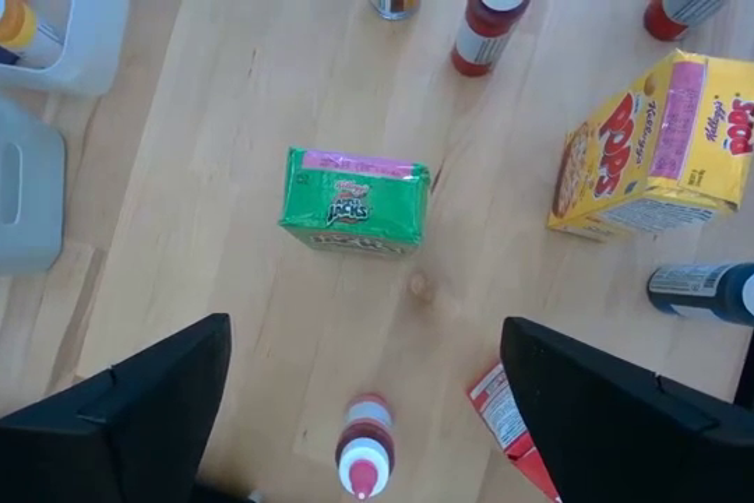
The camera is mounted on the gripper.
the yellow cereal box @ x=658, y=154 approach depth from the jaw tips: 4.4 inches
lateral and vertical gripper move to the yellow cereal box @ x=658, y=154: right 5.6 inches / up 1.2 inches
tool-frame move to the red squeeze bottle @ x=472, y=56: right 3.6 inches / up 3.1 inches / forward 9.5 inches
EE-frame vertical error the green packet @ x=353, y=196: up 0.3 inches
